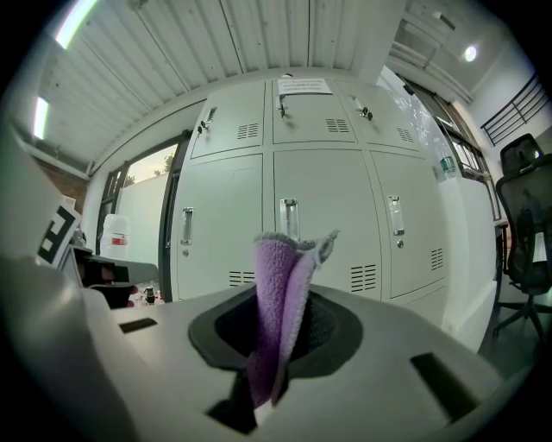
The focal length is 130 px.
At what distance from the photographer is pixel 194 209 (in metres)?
0.341

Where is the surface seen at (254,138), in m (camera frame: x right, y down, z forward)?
(-0.070, -0.248, 0.363)

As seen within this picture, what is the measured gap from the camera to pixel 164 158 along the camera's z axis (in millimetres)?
1502

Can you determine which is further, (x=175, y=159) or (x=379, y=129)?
(x=175, y=159)

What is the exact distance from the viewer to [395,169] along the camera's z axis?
30.5cm

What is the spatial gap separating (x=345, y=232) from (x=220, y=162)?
0.398m

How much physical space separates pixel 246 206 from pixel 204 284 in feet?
0.775

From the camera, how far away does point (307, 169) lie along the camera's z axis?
12.84 inches

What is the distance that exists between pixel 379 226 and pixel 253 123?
1.614 ft

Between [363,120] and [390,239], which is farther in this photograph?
[363,120]

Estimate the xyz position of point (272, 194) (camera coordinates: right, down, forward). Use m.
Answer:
(-0.014, -0.060, 0.323)

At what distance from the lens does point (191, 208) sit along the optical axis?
34.3cm

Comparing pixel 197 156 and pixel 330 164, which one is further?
pixel 197 156

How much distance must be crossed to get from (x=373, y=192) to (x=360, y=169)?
0.237ft

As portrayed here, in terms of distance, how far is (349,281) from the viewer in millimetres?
267

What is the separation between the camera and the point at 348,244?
0.928ft

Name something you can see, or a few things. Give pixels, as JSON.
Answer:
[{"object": "black office chair", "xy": [527, 225]}]

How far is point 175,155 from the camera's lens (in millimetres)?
1452
